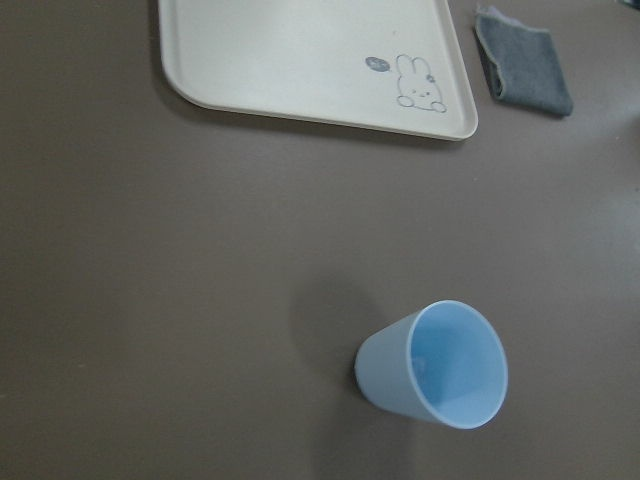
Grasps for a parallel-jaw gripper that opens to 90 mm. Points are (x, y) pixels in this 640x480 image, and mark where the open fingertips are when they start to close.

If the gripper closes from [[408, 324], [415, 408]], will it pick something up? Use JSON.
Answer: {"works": false, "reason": "too_narrow"}

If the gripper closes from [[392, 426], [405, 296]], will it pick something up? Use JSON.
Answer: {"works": true}

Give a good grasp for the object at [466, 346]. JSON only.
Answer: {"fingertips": [[419, 297], [443, 439]]}

